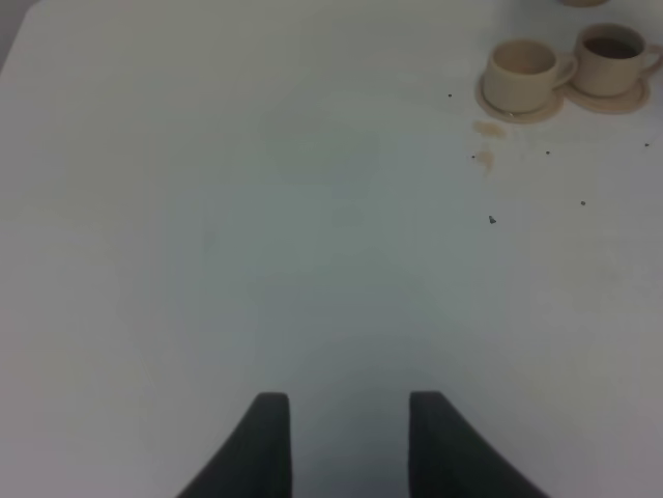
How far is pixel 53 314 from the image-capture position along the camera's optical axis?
1.365 feet

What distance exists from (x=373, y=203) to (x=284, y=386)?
0.16m

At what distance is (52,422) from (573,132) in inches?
16.63

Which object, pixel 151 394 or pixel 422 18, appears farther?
pixel 422 18

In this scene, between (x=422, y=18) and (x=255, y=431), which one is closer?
(x=255, y=431)

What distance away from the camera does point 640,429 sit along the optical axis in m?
0.35

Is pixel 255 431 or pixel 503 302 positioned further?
pixel 503 302

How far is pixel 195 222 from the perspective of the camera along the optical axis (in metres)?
0.46

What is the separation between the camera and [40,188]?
487 mm

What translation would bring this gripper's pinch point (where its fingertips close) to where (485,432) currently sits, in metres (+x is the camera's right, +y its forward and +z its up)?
(0.080, 0.232, -0.071)

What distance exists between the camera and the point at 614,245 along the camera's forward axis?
432 millimetres

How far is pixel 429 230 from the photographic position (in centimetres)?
44.5

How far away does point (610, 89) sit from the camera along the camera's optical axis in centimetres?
50.6

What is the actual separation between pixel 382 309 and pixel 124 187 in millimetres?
225

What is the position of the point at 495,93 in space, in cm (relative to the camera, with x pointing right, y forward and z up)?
(12.7, 50.7, 12.8)

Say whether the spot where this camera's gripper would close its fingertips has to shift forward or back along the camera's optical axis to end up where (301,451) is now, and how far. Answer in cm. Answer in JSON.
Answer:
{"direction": "forward", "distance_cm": 23.0}

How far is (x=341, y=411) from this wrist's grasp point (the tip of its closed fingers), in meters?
0.25

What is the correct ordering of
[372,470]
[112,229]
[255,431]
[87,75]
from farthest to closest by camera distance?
[87,75] > [112,229] > [372,470] > [255,431]

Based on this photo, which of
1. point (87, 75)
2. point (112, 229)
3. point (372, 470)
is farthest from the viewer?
point (87, 75)

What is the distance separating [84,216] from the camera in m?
0.47

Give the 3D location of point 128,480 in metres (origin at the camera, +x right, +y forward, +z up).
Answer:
(-0.115, 0.349, -0.125)

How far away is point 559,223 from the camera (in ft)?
1.46

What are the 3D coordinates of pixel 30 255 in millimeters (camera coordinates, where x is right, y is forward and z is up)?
(-216, 447, -2)

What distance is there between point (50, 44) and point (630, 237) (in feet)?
1.75

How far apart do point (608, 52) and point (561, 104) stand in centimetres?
5.4

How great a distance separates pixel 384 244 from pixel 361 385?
4.26 inches

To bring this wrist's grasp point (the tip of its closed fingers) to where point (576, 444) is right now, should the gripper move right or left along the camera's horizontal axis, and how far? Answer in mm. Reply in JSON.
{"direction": "right", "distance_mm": 129}
